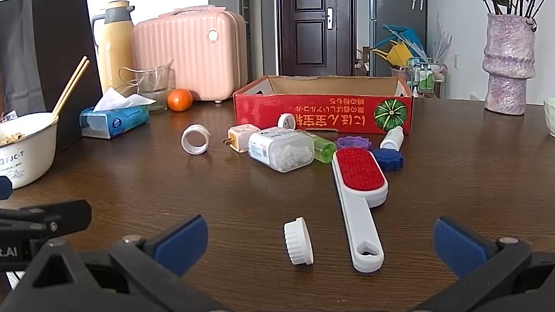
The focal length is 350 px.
the small white bottle at pixel x=285, y=149 long side - 9.7cm
the white ribbed lid at pixel x=296, y=232 range from camera - 28.0cm
the red cardboard box vs the green bottle at pixel x=324, y=149 farther - The red cardboard box
the small white bottle at pixel x=285, y=149 observed depth - 46.9cm
